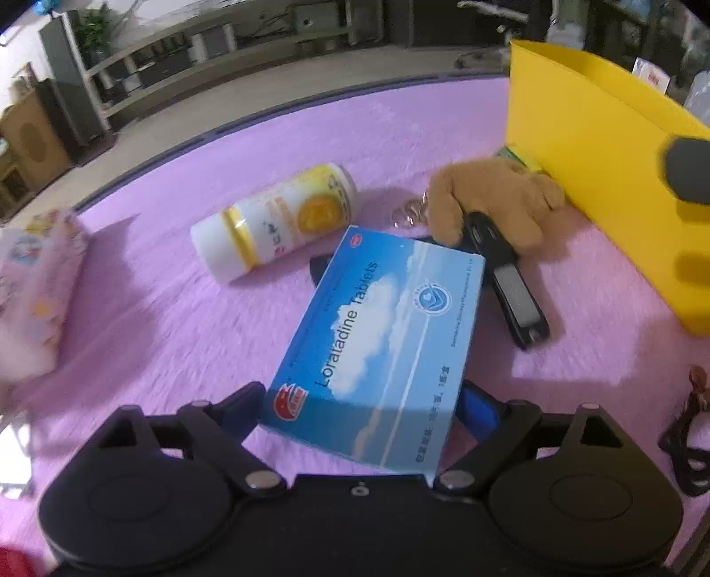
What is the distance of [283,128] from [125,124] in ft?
6.781

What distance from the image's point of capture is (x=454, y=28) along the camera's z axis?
5.276 feet

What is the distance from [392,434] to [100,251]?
308 mm

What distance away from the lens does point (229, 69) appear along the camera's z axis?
1.535 metres

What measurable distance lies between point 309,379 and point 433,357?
53mm

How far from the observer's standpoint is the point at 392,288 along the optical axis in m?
0.154

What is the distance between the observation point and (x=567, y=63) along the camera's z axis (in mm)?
238

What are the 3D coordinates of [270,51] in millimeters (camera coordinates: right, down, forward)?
(-573, -1590, 1560)

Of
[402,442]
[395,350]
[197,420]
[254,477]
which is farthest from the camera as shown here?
[395,350]

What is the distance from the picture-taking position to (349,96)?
36.5cm

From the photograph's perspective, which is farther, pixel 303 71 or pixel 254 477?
pixel 303 71

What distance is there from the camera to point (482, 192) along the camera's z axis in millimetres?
189

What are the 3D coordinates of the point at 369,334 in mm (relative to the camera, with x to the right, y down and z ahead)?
(4, 13, 143)

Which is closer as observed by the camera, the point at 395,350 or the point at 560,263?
the point at 395,350

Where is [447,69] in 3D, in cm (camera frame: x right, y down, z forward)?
(48.6, -131.7, 146.2)

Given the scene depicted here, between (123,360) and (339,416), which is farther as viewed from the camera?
(123,360)

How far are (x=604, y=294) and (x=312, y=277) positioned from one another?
7.92 inches

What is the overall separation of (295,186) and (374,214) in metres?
0.066

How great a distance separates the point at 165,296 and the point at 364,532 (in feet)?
0.707

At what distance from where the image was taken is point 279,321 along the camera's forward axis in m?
0.189

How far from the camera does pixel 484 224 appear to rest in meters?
0.185

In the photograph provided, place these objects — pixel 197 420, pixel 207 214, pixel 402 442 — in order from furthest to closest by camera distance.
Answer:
pixel 207 214
pixel 402 442
pixel 197 420

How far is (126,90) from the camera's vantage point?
1298mm
